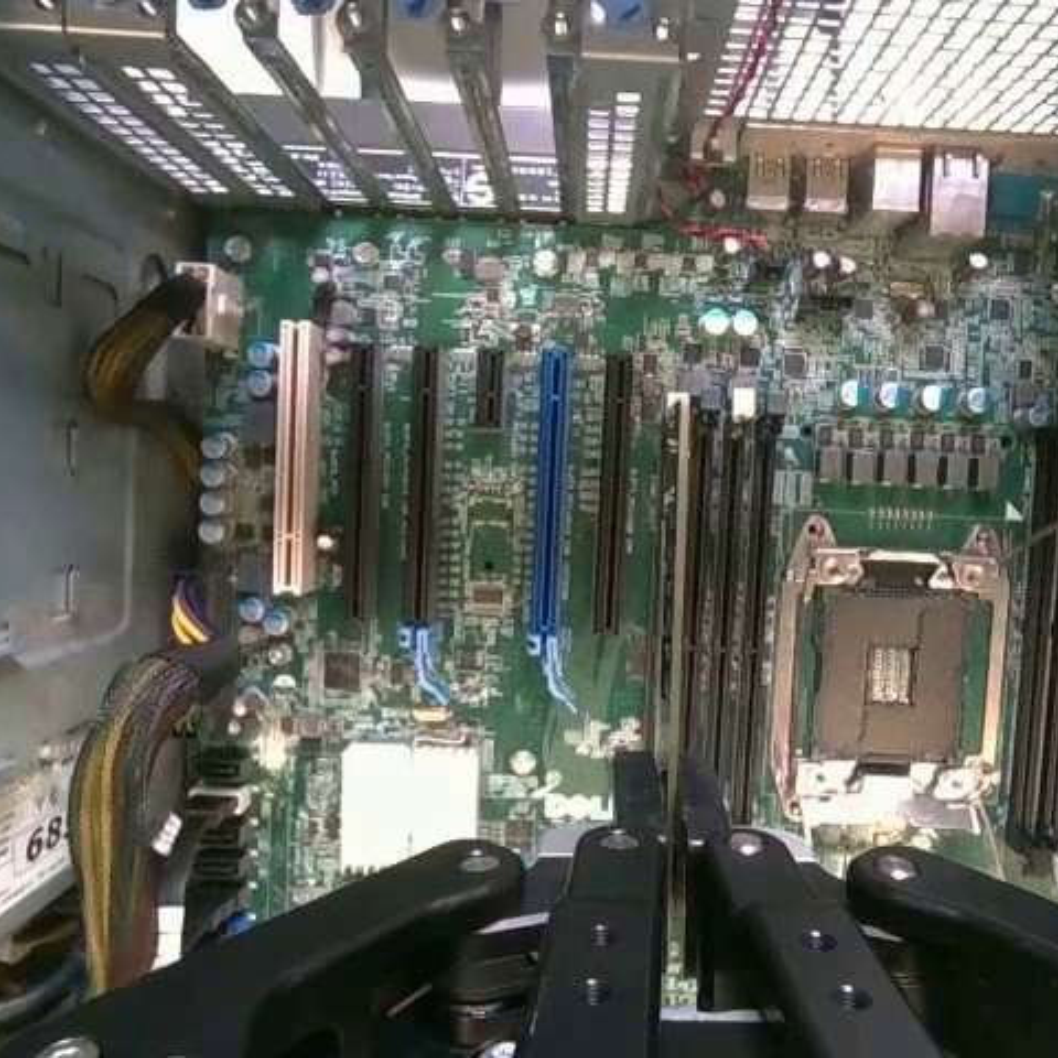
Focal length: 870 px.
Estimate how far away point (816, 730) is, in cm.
28.7
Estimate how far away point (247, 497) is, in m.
0.281
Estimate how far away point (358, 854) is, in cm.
28.3
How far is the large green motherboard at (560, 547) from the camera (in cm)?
28.6
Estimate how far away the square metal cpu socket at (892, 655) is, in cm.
29.0
